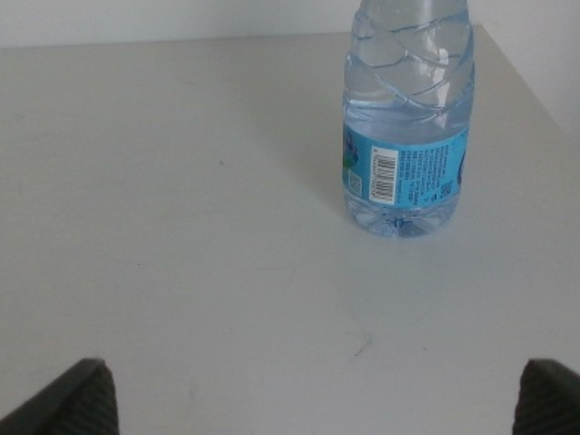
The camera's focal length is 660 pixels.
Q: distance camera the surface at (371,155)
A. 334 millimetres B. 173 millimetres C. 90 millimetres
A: A
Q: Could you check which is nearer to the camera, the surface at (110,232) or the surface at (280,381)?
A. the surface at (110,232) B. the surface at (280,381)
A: B
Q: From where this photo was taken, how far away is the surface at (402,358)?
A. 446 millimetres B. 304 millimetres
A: B
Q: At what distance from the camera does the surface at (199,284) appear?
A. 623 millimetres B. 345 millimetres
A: B
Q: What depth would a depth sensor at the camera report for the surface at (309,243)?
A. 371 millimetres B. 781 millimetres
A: A
